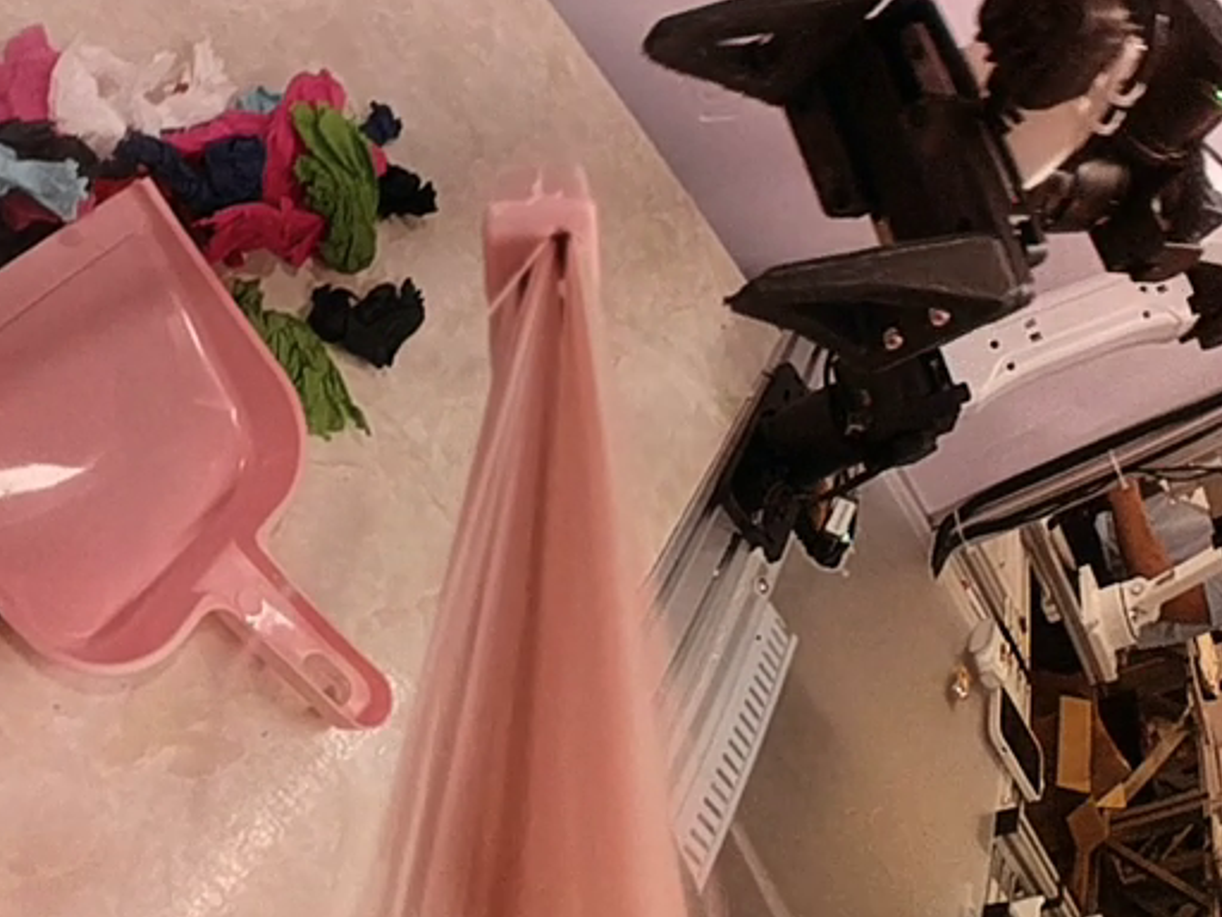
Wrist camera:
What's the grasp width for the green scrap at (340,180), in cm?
3.1 cm
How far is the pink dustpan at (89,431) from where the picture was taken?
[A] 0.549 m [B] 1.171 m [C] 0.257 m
C
